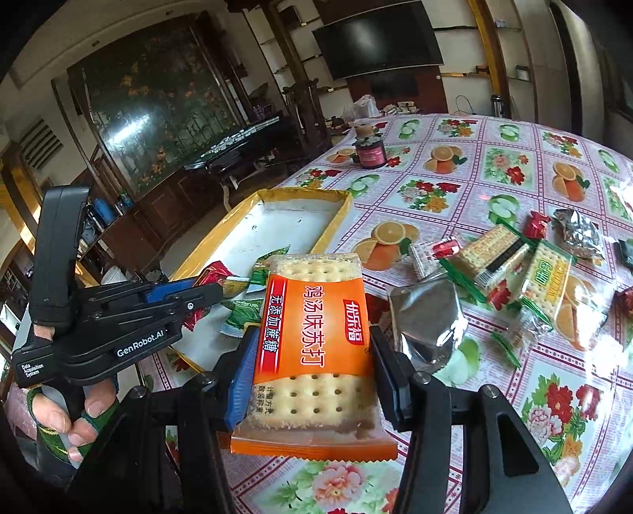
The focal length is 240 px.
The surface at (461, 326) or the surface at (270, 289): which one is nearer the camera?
surface at (270, 289)

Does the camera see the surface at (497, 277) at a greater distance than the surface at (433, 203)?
No.

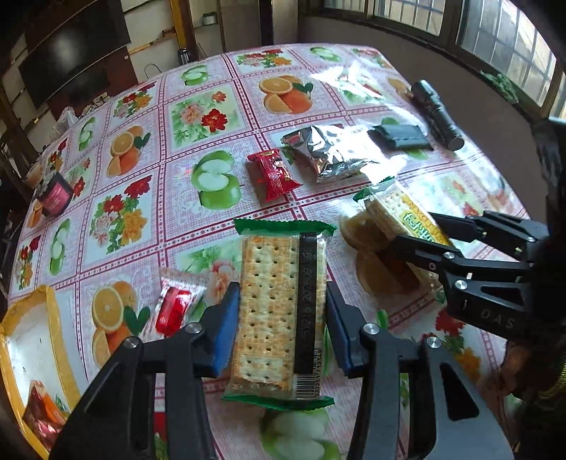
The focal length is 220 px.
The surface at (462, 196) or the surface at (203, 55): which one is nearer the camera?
surface at (462, 196)

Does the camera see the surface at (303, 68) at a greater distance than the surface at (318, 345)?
Yes.

